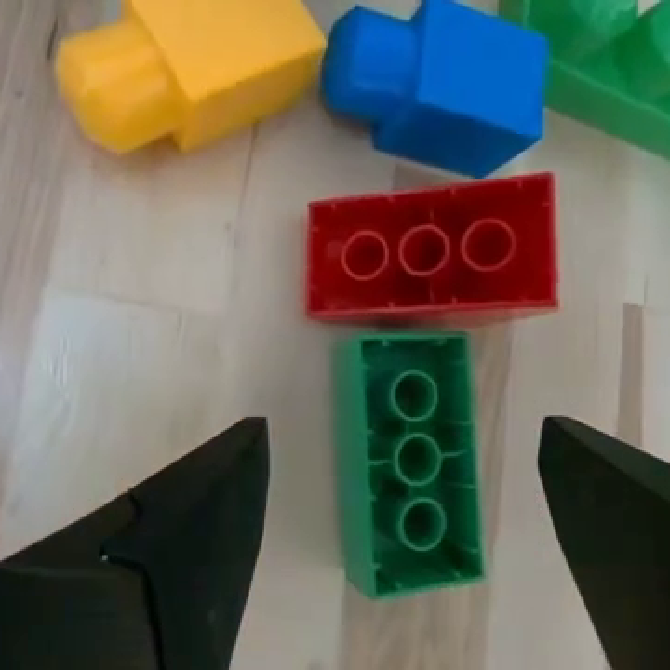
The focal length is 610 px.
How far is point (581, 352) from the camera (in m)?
0.200
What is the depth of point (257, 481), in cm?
9.5
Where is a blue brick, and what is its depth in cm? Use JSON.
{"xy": [440, 80], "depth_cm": 15.5}
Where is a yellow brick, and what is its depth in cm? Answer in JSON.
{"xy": [192, 73], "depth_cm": 13.3}
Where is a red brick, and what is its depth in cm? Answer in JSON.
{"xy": [434, 246], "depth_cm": 15.6}
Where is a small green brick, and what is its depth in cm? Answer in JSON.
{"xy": [410, 486], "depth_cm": 15.5}
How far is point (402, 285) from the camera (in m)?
0.158
